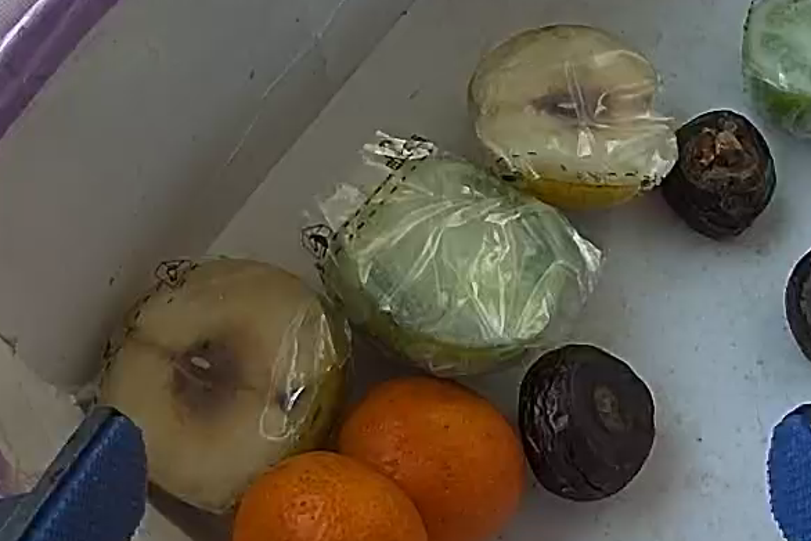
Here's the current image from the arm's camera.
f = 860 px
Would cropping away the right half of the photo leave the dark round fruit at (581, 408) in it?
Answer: no
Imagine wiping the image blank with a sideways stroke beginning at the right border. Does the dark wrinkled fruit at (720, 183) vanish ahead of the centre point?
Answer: yes
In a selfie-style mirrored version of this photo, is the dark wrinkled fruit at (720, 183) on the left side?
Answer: yes
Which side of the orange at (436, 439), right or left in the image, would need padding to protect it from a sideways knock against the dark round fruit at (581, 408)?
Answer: right
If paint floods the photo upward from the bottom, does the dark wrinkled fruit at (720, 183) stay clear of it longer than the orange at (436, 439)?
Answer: yes
